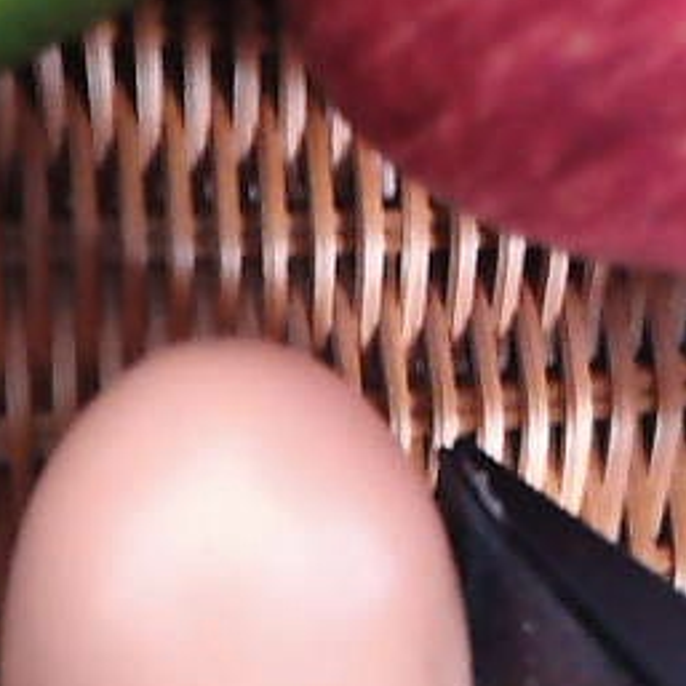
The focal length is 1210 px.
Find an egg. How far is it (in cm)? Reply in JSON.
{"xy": [236, 657], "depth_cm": 9.6}
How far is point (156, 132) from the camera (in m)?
0.128
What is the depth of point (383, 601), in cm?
9.9
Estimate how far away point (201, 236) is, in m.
0.130
